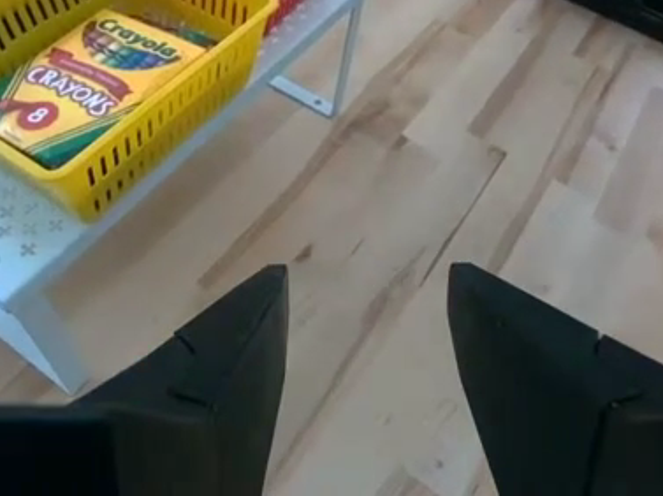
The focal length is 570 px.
The crayon box at 97,71 sits toward which compass direction, east or west, if this photo was taken with the camera level and looking south? east
With the camera turning leftward, would whatever is at the centre of the current view leave the shot earlier or later than the crayon box at 97,71? earlier
Nudging the yellow basket at 176,109 so it sits further from the image's vertical centre line means moving it which way, right or left? left
If the yellow basket at 176,109 were nudged away from the picture's centre line, which way would it travel, left or right? left
